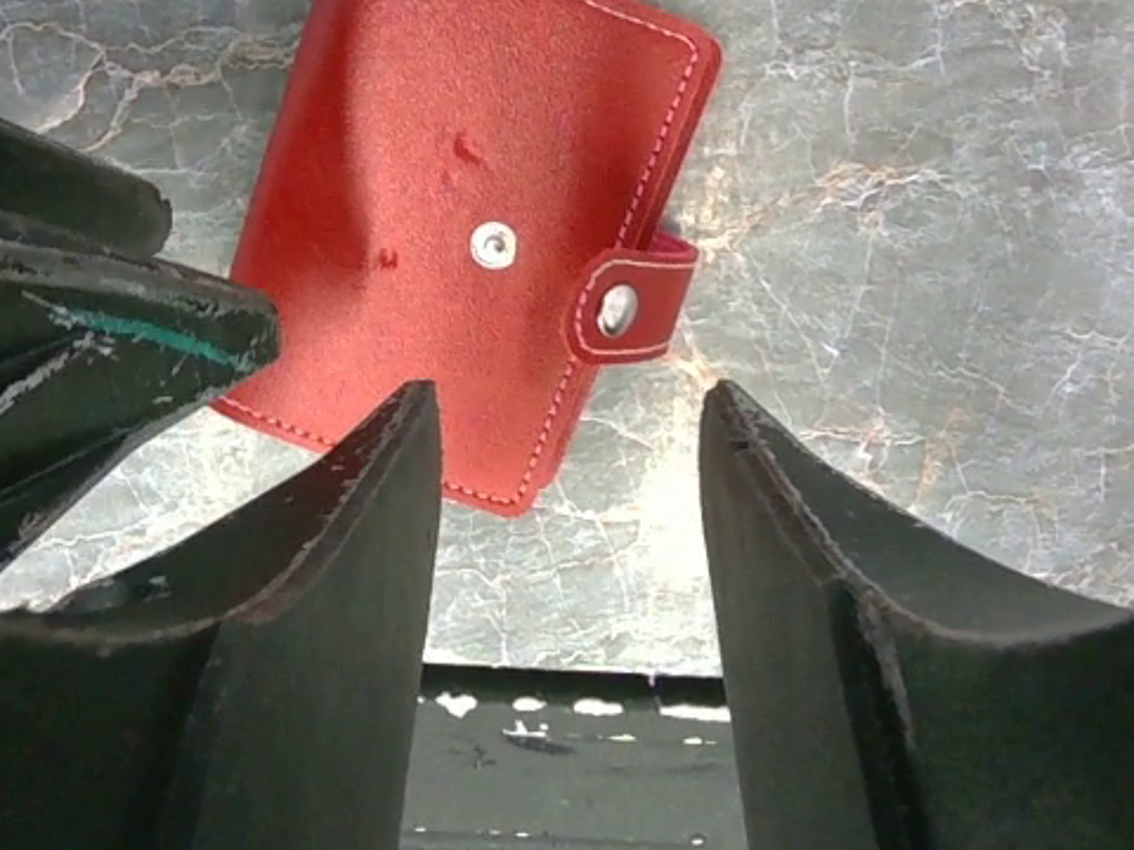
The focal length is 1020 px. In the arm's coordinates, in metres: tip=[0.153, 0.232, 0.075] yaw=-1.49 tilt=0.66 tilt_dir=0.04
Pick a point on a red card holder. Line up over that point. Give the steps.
Red card holder: pixel (457, 258)
Going straight down, the gripper lands at: (566, 329)
Gap right in the picture: about -0.021 m
Gap up in the picture: about 0.011 m
Picture right, in the arm's axes = (cos(yaw), sin(yaw)) = (cos(-1.49), sin(-1.49)) = (0.081, -0.997)
Picture up, in the arm's axes = (-sin(yaw), cos(yaw)) = (0.997, 0.081)
Move = gap right * picture right + gap up * picture up = -0.021 * (0.081, -0.997) + 0.011 * (0.997, 0.081) = (0.009, 0.022) m
Target = tip + move = (0.153, 0.232) + (0.009, 0.022) = (0.162, 0.254) m
Length of the move = sqrt(0.009^2 + 0.022^2) = 0.024 m
Already lined up (within 0.02 m)? 0.024 >= 0.02, so no
